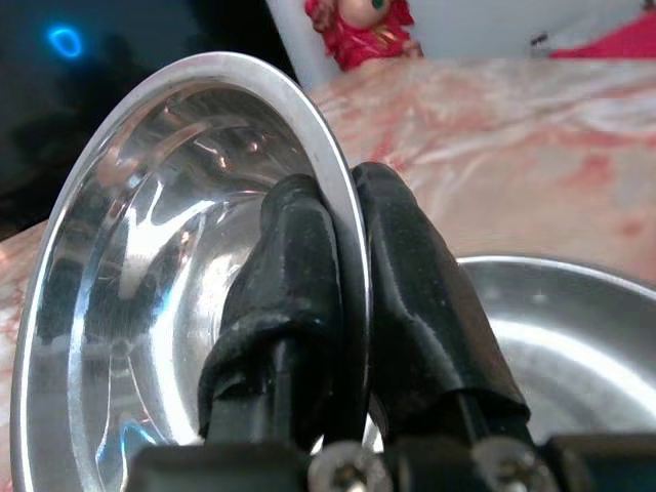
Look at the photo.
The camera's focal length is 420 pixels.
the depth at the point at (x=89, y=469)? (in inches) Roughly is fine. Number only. 5
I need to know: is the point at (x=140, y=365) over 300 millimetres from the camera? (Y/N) N.
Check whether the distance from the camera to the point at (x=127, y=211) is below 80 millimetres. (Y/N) N.
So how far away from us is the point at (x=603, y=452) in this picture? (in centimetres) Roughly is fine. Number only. 5
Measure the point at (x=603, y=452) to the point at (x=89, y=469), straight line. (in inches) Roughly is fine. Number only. 6
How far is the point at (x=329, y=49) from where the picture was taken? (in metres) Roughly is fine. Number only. 1.15
